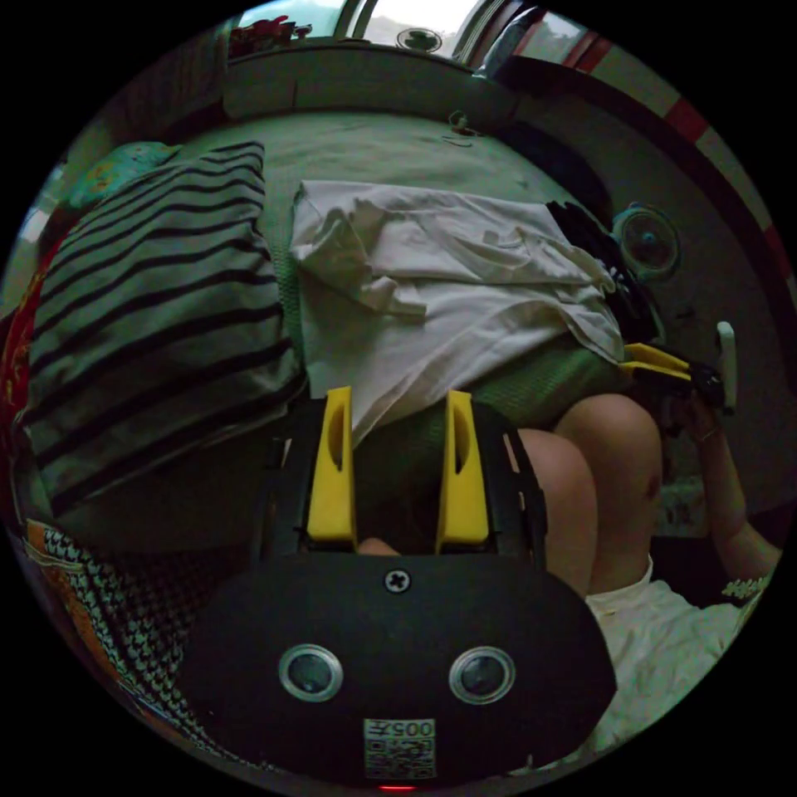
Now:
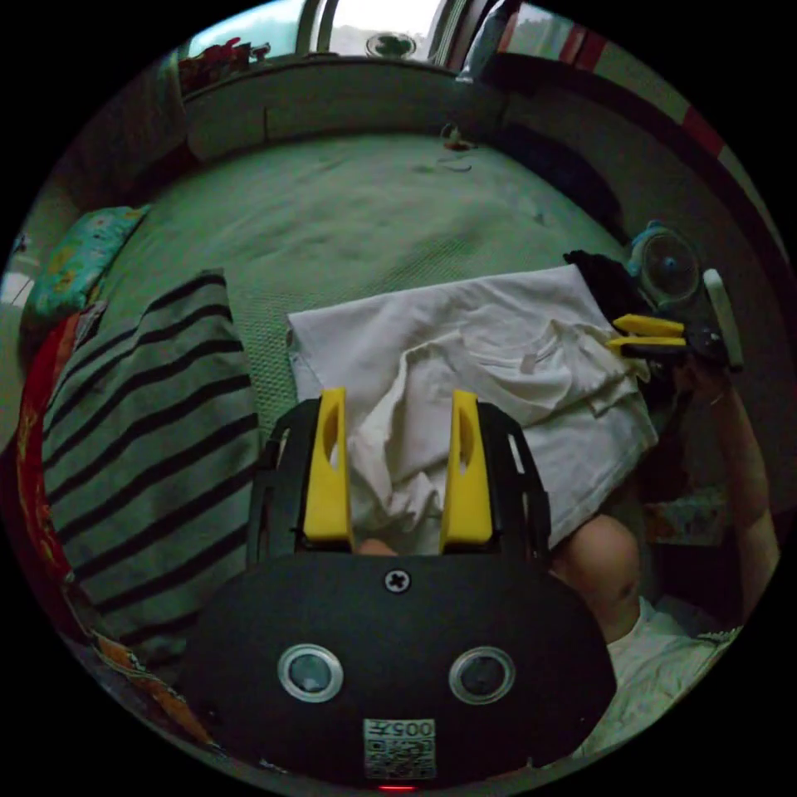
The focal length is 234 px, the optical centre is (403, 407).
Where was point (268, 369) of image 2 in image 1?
[278, 215]
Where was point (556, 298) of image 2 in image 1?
[525, 222]
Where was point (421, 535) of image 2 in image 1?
[383, 335]
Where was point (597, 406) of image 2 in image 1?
[564, 297]
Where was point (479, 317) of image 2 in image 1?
[453, 214]
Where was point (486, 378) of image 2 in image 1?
[455, 244]
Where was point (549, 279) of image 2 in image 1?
[520, 211]
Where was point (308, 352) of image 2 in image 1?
[314, 200]
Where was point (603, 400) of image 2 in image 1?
[569, 296]
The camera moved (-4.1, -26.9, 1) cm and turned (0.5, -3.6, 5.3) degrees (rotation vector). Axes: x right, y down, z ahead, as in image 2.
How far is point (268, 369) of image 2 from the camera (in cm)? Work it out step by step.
Same point in image 1: (278, 215)
Lens distortion: too large to triangulate
Depth by eye ≈ 31.1 cm
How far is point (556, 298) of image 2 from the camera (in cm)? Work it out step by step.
Same point in image 1: (525, 222)
Lens distortion: too large to triangulate
Depth by eye ≈ 42.8 cm
